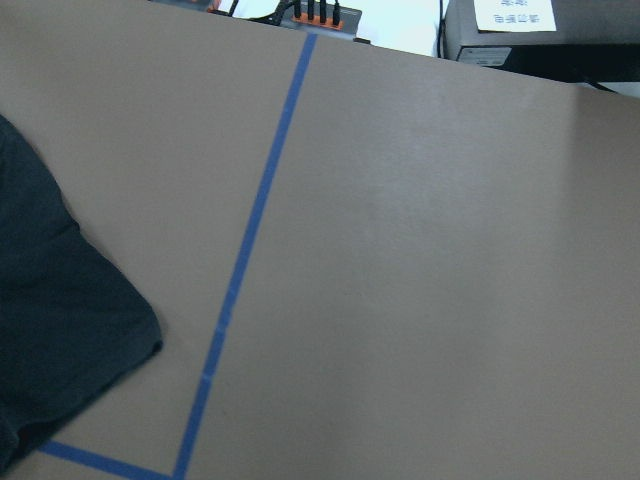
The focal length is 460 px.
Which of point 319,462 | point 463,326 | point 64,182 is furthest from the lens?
point 64,182

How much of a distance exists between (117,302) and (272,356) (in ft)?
0.443

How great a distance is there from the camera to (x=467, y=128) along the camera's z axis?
410mm

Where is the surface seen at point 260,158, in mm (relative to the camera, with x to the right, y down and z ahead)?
(-54, -71, 409)

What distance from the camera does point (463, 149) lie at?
0.405 meters

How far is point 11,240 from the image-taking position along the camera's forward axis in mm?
396

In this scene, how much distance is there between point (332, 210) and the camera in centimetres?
39.4

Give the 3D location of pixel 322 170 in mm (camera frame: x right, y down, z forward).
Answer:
(1, -59, 404)

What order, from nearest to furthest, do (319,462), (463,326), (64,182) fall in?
(319,462) → (463,326) → (64,182)

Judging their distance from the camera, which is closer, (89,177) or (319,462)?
(319,462)

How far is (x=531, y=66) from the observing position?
19.56 inches

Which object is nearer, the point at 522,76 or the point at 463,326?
the point at 463,326

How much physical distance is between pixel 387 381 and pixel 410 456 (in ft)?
0.181

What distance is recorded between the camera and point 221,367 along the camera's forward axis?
1.189 ft

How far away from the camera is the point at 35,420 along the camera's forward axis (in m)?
0.350

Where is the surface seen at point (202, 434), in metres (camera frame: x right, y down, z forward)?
(-0.090, 0.148, 0.350)

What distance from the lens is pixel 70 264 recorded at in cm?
38.8

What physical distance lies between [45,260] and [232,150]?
0.183 metres

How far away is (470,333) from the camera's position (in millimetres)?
364

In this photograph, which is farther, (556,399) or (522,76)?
(522,76)

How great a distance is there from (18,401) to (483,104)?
45.7 cm

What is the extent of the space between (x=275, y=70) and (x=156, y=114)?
117 millimetres

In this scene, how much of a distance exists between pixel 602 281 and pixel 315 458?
26.5cm
